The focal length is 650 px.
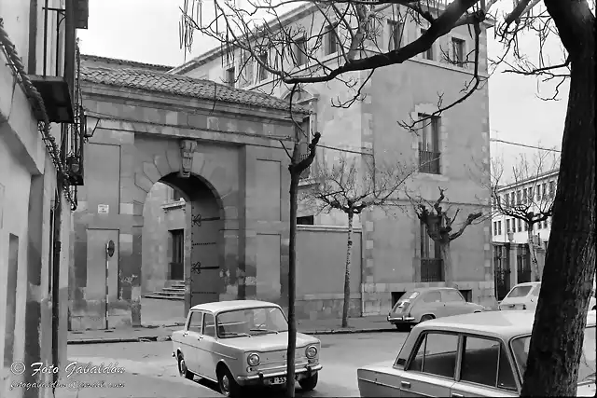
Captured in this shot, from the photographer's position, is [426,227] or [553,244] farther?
[426,227]

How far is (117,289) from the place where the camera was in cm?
1881

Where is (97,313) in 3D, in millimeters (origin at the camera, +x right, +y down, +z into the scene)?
(-5621, 3208, 18312)

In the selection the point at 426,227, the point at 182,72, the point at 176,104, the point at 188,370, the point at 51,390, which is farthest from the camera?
the point at 182,72

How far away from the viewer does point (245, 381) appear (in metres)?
9.48

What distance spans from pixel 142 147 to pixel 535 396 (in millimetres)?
17828

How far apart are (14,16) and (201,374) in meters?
6.97

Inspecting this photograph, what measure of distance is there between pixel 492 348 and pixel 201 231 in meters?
17.9

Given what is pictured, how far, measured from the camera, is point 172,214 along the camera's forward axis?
34719 mm

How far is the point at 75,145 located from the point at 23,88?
659cm

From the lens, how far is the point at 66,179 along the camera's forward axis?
10055 millimetres

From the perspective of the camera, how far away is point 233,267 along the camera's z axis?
20906 millimetres

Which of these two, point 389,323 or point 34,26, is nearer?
point 34,26

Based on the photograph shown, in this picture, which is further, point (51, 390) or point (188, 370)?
point (188, 370)

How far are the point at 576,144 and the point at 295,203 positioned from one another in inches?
208

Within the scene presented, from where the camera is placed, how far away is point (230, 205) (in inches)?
837

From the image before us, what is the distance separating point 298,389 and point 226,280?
10830mm

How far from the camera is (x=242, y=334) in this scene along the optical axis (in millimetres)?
10523

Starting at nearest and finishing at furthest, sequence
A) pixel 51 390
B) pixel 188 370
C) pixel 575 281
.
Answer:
pixel 575 281 < pixel 51 390 < pixel 188 370

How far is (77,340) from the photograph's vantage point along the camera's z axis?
1627 centimetres

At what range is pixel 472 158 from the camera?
28.5m

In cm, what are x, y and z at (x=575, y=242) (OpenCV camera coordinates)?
(144, 23, 342)

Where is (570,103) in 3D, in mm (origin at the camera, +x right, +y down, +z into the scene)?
(1485, -520, 3576)
